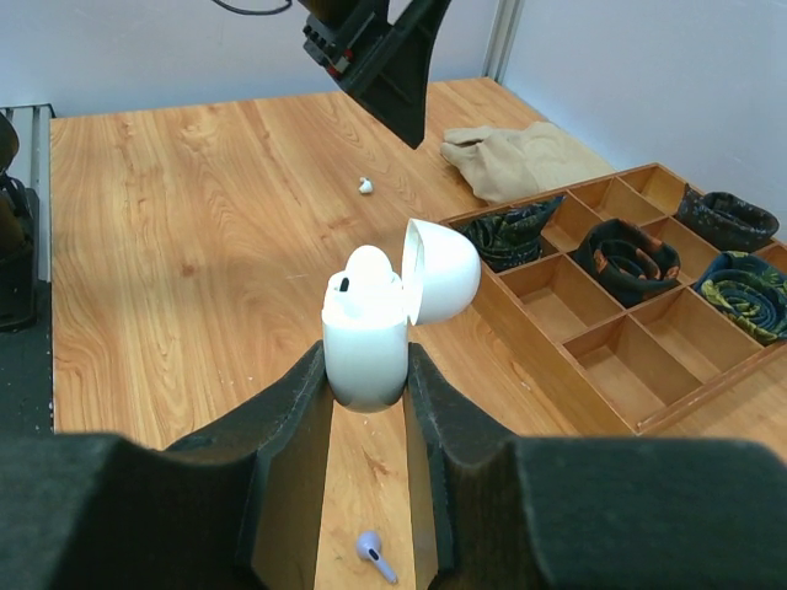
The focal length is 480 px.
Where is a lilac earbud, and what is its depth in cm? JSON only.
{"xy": [370, 546], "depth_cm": 29.8}
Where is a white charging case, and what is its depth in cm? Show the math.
Location: (367, 318)
Opposite edges: (330, 384), (447, 227)
Size in the image = √((447 - 330)² + (384 - 227)²) = 196 px
True size ≈ 4.9 cm
Depth = focal length · true size / size in the image = 480 · 4.9 / 196 = 12.0 cm
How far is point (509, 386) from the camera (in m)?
0.408
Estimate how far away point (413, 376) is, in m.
0.114
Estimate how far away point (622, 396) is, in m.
0.410
